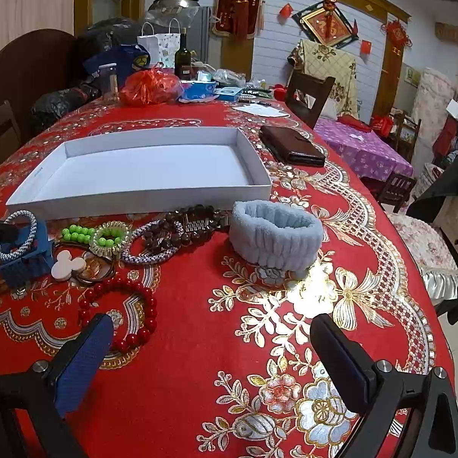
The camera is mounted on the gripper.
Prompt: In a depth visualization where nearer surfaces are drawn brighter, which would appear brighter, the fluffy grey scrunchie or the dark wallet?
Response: the fluffy grey scrunchie

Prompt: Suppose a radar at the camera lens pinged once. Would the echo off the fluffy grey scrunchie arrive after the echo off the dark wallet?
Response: no

